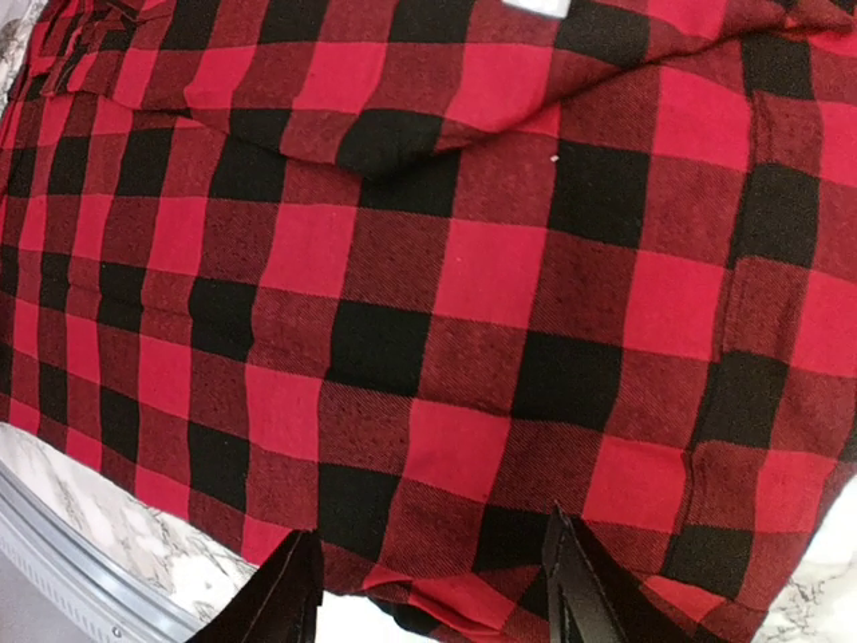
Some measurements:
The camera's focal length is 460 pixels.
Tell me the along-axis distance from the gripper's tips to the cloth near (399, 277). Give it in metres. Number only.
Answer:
0.114
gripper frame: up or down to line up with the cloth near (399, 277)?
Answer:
up
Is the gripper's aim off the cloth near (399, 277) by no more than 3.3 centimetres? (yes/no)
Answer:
Yes.
